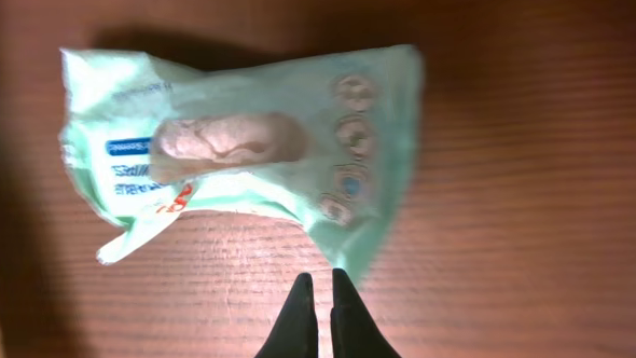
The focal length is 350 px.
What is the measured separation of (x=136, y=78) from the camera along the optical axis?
0.11 m

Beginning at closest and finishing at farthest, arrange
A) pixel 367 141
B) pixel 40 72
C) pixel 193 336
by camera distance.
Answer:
pixel 367 141
pixel 40 72
pixel 193 336

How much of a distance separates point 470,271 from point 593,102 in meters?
0.08

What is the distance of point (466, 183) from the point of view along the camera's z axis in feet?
0.46

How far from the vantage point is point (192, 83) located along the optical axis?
10.8 centimetres

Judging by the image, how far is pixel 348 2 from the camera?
125 mm

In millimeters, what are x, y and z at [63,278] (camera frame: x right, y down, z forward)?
(-112, 44, 152)

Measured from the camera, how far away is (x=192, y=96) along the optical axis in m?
0.11

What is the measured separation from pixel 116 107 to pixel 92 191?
29 millimetres

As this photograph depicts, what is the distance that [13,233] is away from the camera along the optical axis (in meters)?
0.15

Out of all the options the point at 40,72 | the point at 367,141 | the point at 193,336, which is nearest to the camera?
the point at 367,141

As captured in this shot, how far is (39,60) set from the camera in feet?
0.43

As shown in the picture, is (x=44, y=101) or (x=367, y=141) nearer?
(x=367, y=141)

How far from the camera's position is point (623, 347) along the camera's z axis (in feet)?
0.51

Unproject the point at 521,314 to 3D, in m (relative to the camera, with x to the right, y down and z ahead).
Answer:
(0.088, 0.058, 0.151)

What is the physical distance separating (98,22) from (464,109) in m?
0.14

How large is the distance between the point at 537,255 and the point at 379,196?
3.14 inches

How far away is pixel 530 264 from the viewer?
0.15m

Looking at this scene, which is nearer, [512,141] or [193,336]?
[512,141]

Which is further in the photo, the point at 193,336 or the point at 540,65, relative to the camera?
the point at 193,336

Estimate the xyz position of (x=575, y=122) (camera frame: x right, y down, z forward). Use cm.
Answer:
(9.8, -2.1, 13.3)

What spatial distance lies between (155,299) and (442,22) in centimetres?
16.2

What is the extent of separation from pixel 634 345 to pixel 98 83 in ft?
0.77
